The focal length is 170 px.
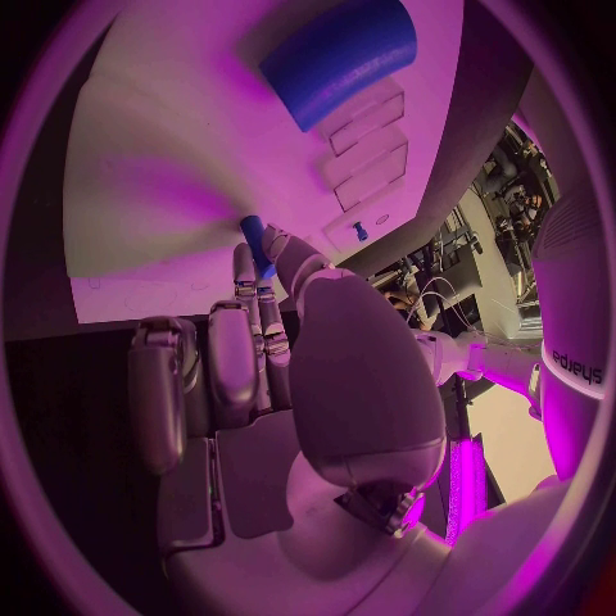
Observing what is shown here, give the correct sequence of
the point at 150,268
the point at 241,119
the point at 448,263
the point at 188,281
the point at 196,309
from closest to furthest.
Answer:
the point at 241,119 → the point at 150,268 → the point at 188,281 → the point at 196,309 → the point at 448,263

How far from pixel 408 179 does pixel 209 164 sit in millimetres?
210

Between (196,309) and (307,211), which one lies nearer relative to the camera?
(307,211)

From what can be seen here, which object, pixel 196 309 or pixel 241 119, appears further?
pixel 196 309

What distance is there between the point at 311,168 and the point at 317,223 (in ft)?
0.241

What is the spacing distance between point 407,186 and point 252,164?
7.71 inches

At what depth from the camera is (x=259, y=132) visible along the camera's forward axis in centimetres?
7.8

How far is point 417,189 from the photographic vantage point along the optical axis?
0.642ft

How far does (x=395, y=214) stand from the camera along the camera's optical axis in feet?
0.794

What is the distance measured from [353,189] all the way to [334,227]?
0.251 feet

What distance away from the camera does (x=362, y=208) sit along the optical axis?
18.2cm

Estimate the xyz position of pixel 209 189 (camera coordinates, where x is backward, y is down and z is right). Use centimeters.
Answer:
(-9.4, -6.2, -6.1)

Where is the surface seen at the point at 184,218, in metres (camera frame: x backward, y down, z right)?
(-0.101, -0.051, -0.086)

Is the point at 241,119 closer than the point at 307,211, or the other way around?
the point at 241,119

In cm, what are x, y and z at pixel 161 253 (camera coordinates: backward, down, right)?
(-11.4, -3.6, -11.9)

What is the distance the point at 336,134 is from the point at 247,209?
0.081 m

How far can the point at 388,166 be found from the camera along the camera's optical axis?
0.112m

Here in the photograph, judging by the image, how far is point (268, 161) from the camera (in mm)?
97

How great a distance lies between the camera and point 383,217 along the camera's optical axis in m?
0.223

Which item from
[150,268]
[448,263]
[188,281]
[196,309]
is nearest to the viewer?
[150,268]

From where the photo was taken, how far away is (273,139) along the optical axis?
8.5 cm

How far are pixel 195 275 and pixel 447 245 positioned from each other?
1.764 meters

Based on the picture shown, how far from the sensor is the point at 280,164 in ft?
0.339
